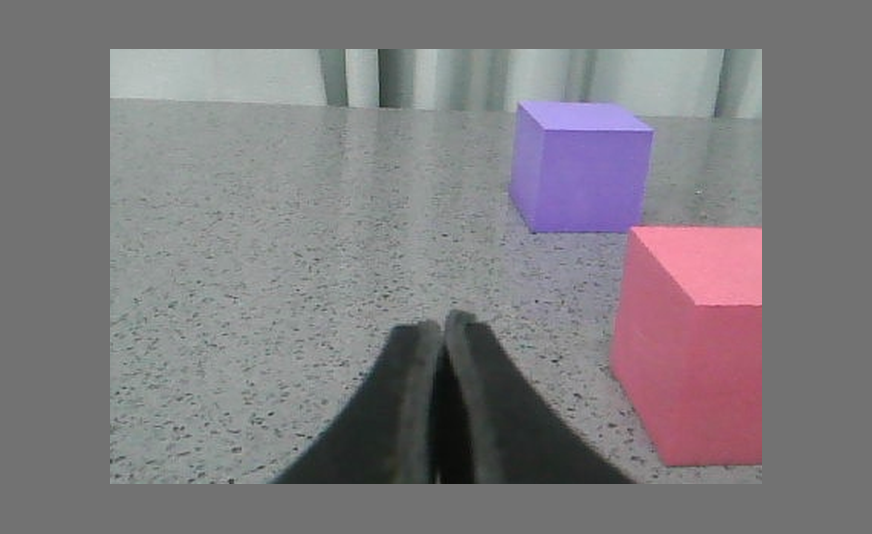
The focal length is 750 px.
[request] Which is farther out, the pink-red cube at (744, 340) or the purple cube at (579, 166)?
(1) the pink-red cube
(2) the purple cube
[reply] (2)
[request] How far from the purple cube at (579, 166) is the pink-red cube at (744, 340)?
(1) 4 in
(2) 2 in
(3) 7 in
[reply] (3)
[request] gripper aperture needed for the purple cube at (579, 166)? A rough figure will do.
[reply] 3 in
